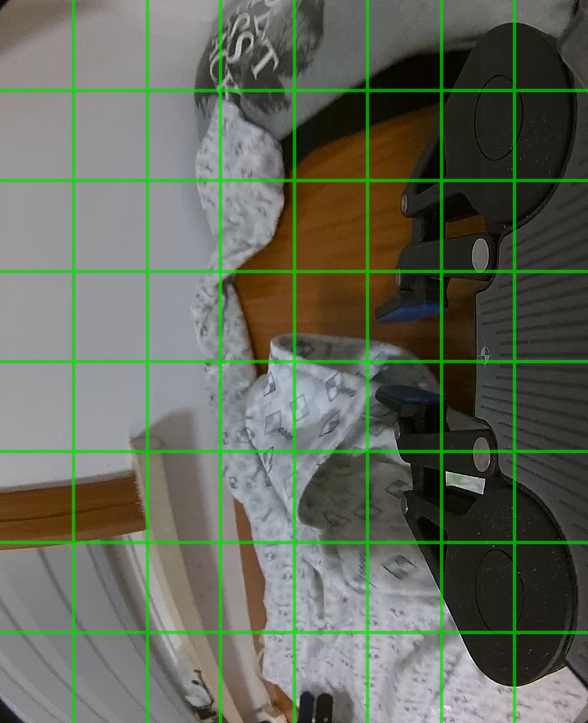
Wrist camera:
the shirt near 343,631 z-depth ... 207 millimeters.
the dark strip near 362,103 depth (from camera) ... 150 millimeters.
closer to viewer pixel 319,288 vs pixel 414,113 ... Pixel 414,113.
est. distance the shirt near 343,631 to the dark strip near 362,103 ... 370 millimeters.
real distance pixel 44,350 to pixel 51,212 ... 133 millimeters.
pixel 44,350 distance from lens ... 248 millimeters.
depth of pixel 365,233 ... 182 millimeters.
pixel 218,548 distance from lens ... 375 millimeters.
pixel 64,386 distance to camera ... 263 millimeters.
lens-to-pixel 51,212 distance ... 234 millimeters.
